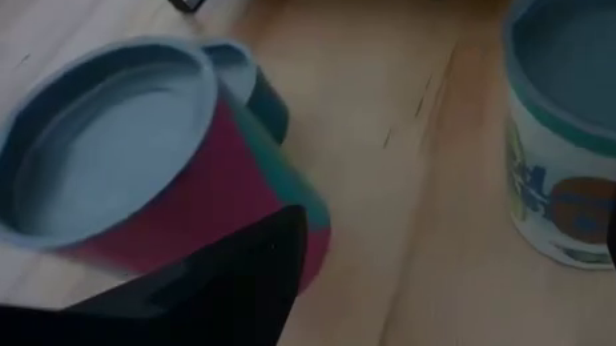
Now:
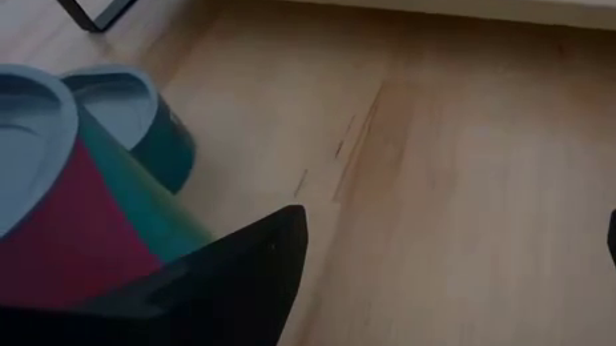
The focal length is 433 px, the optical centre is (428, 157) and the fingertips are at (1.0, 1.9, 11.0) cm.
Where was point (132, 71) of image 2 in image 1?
[231, 42]
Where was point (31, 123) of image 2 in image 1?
[175, 85]
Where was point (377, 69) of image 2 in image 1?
[448, 32]
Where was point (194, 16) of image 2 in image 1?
out of view
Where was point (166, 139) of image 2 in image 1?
[267, 100]
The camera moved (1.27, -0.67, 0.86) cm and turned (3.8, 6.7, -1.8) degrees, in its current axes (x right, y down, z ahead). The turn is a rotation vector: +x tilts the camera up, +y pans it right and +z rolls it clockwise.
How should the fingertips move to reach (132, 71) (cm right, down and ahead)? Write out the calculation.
In image 1: (231, 42)
Lens distortion: small
Corrected for the turn = (231, 42) rotated by (-3.8, -6.7, 1.8) degrees = (174, 59)
Shift in x = 174 − 132 = 42 px
Pixels from centre = 174 − 428 = -254 px
Depth = (focal length × move right − pixels from centre × move ahead) / shift = (433 × 1.27 − (-254) × 0.86) / 42 = (549.91 − (-218.44)) / 42 = 768.35 / 42 = 18.3 cm
Right of the camera ≈ -12.7 cm
Down from the camera ≈ -3.7 cm
Offset = (right, down, depth) − fingertips = (-12.7, -3.7, 18.3) − (1.0, 1.9, 11.0) = (-13.7, -5.6, 7.3) cm
Between the fingers? no
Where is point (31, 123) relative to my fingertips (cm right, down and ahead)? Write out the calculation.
In image 1: (175, 85)
Lens distortion: small
Corrected for the turn = (175, 85) rotated by (-3.8, -6.7, 1.8) degrees = (107, 100)
Shift in x = 107 − 31 = 76 px
Pixels from centre = 107 − 428 = -321 px
Depth = (focal length × move right − pixels from centre × move ahead) / shift = (433 × 1.27 − (-321) × 0.86) / 76 = (549.91 − (-276.06)) / 76 = 825.97 / 76 = 10.9 cm
Right of the camera ≈ -10.2 cm
Down from the camera ≈ -0.9 cm
Offset = (right, down, depth) − fingertips = (-10.2, -0.9, 10.9) − (1.0, 1.9, 11.0) = (-11.2, -2.8, -0.1) cm
Between the fingers? no
